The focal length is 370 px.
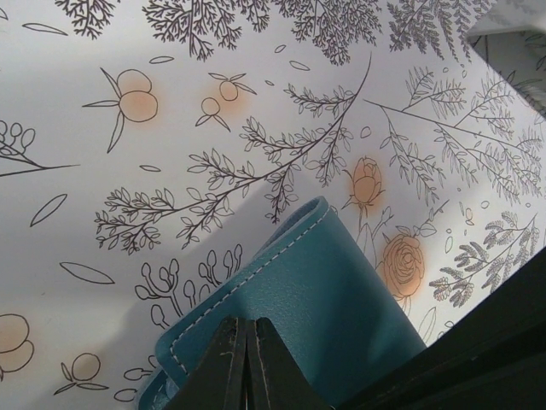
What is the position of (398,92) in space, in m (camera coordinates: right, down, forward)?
(0.055, -0.049, 0.168)

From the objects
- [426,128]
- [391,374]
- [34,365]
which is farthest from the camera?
[426,128]

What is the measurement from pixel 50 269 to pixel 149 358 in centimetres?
3.5

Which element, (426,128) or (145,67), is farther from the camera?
(426,128)

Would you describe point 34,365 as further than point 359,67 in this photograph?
No

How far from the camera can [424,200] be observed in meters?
0.17

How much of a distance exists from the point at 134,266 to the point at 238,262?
32 millimetres

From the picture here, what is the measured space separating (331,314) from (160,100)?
82 mm

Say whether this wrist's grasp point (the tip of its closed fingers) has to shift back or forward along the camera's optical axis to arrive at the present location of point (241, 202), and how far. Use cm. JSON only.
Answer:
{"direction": "forward", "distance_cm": 2.3}

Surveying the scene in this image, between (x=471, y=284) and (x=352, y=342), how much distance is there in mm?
100

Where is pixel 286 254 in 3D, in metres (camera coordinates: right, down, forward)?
(0.004, 0.015, 0.110)

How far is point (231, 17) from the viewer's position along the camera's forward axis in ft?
0.40

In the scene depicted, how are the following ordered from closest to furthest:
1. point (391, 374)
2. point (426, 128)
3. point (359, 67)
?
point (391, 374)
point (359, 67)
point (426, 128)

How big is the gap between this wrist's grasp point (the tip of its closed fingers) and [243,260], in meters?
0.03

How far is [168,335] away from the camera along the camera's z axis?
0.09 m

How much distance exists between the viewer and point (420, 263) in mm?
167

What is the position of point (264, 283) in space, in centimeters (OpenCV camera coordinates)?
(-0.3, 2.2, 10.6)

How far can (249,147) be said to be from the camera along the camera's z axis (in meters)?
0.12

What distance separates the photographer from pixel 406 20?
17.5cm

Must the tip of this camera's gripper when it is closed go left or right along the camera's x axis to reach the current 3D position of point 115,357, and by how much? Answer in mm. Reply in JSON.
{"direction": "left", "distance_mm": 34}

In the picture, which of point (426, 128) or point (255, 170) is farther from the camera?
point (426, 128)

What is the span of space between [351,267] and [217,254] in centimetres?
4.4

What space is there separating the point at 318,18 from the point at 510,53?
0.267 ft

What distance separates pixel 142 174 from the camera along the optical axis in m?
0.10

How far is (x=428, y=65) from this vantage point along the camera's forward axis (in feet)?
0.60

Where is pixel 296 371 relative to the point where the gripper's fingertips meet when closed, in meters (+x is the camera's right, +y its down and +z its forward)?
(0.011, -0.005, -0.031)

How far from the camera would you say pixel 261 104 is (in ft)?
0.41
